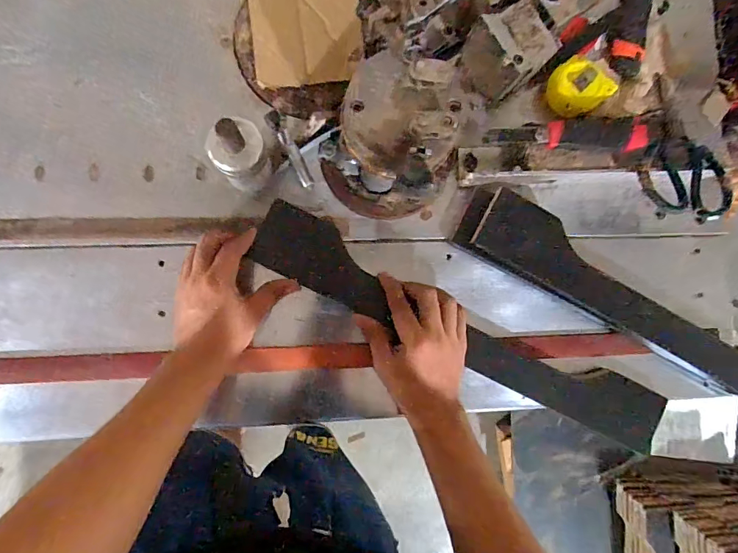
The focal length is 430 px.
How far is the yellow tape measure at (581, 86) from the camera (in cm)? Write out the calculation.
Edges: (550, 110), (607, 67)
Actual size: about 9.0 cm
Apparent size = sqrt((607 - 550)^2 + (110 - 67)^2) = 71 px
Distance = focal length * actual size / apparent size = 430 * 9.0 / 71 = 54.5 cm
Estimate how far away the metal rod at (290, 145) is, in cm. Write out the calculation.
Edges: (270, 110), (313, 186)
Actual size: about 10.0 cm
Apparent size = sqrt((313 - 270)^2 + (186 - 110)^2) = 87 px
Distance = focal length * actual size / apparent size = 430 * 10.0 / 87 = 49.4 cm
